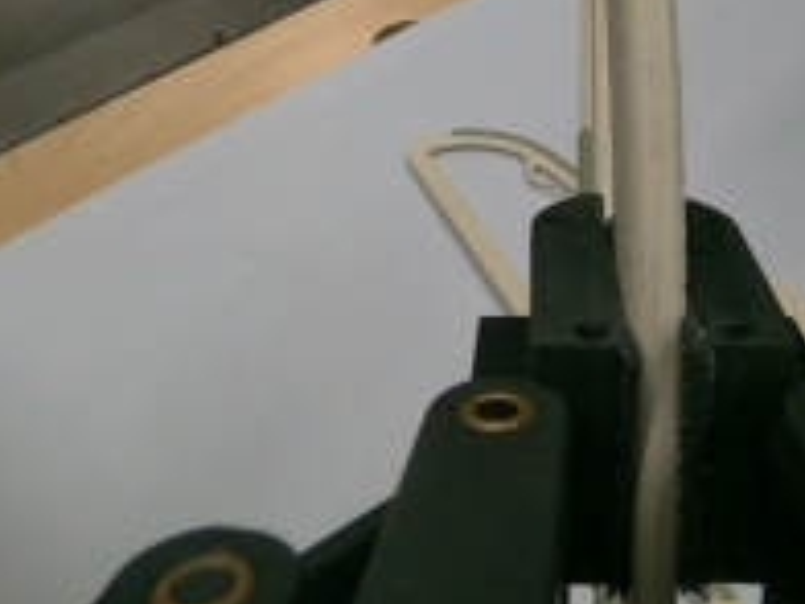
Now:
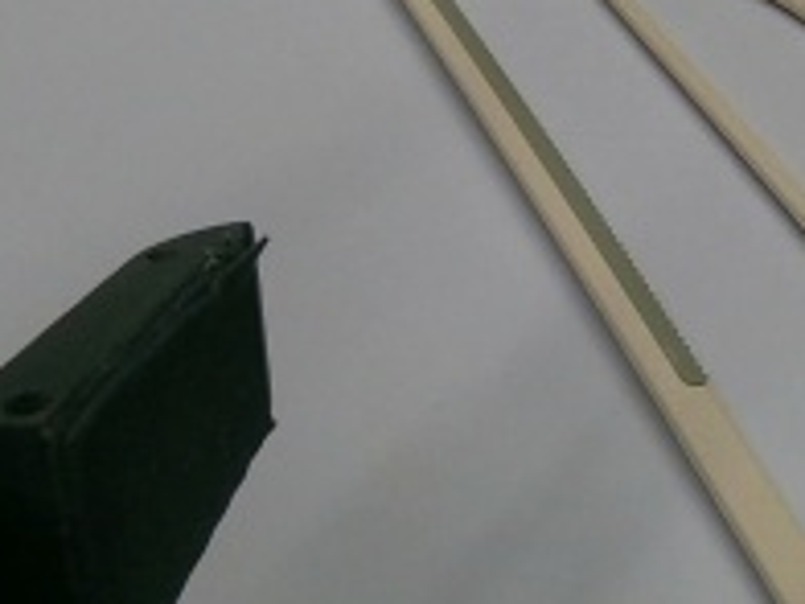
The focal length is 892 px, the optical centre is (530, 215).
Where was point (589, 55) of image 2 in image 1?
hidden
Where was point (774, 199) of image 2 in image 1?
hidden
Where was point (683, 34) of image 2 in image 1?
hidden
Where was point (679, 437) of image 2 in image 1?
out of view
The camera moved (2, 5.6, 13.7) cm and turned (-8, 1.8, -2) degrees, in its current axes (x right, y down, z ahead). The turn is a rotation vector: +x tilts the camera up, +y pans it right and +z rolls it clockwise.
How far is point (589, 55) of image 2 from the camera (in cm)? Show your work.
In image 1: hidden, so can't triangulate
Estimated depth ≈ 24.9 cm
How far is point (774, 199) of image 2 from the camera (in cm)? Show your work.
In image 1: hidden, so can't triangulate
Estimated depth ≈ 22.1 cm
